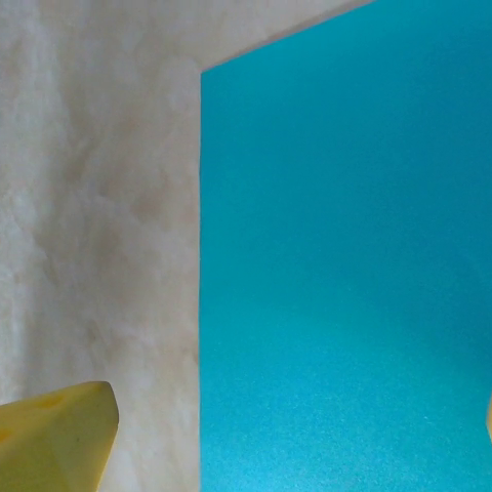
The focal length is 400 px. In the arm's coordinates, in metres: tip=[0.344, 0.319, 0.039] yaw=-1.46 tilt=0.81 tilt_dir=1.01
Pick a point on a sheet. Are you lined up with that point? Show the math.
Sheet: pixel (386, 206)
Where the gripper would land if lowered straight down: (370, 373)
Offset right in the image: about 0.005 m
Offset up in the image: about 0.049 m
Image right, in the arm's axes = (cos(yaw), sin(yaw)) = (cos(-1.46), sin(-1.46)) = (0.111, -0.994)
Image up, in the arm's axes = (-sin(yaw), cos(yaw)) = (0.994, 0.111)
Move = offset right * image right + offset up * image up = 0.005 * (0.111, -0.994) + 0.049 * (0.994, 0.111) = (0.049, 0.000) m
Goal = tip + move = (0.344, 0.319) + (0.049, 0.000) = (0.393, 0.319) m
Distance to move = sqrt(0.049^2 + 0.000^2) = 0.049 m
Lined up (within 0.02 m)? 0.049 >= 0.02, so no
